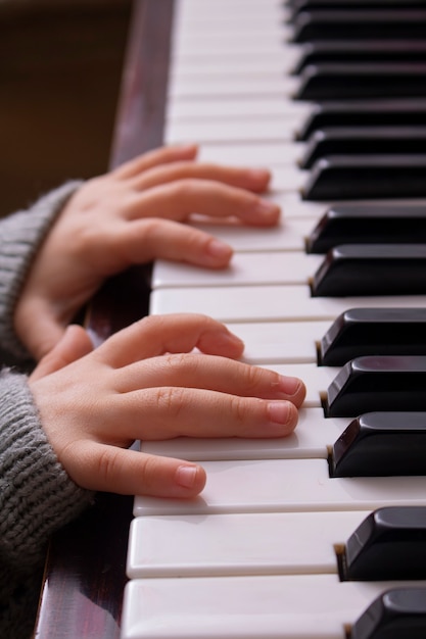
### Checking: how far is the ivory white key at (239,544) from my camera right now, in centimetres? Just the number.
29.4

